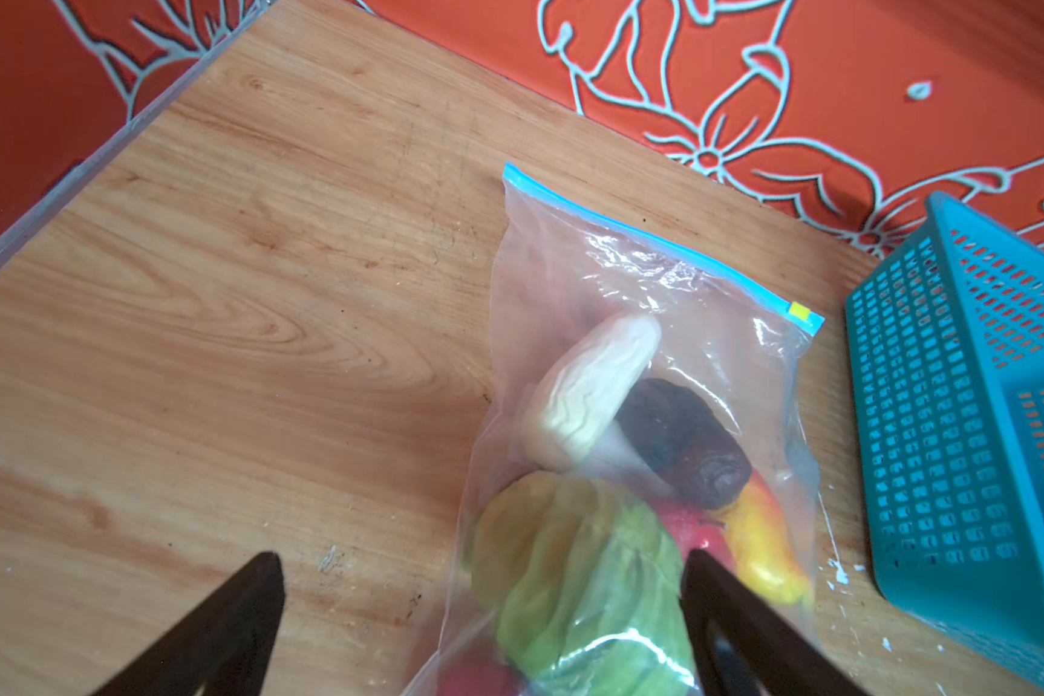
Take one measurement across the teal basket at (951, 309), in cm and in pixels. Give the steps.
True span ≈ 33.1 cm
Edge pixels: (948, 196), (948, 633)
Span in pixels = 633 - 196 = 437 px
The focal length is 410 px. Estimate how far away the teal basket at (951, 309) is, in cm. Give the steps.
Depth = focal length × true span / span in pixels = 410 × 33.1 / 437 = 31.1 cm
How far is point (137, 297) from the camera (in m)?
0.240
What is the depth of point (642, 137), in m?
0.481
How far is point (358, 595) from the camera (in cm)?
20.9
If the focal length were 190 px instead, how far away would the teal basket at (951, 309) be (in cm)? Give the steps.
Depth = focal length × true span / span in pixels = 190 × 33.1 / 437 = 14.4 cm
